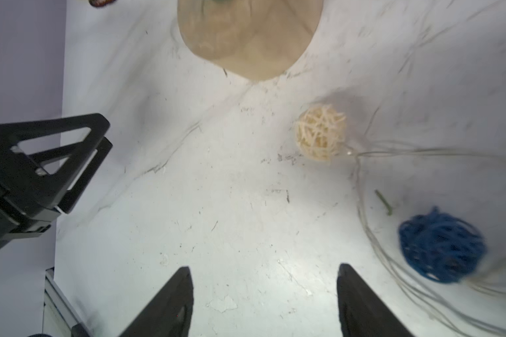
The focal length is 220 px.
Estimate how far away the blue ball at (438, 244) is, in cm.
9.7
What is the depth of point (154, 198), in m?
0.266
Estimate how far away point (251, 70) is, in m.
0.156
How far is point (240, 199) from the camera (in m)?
0.191
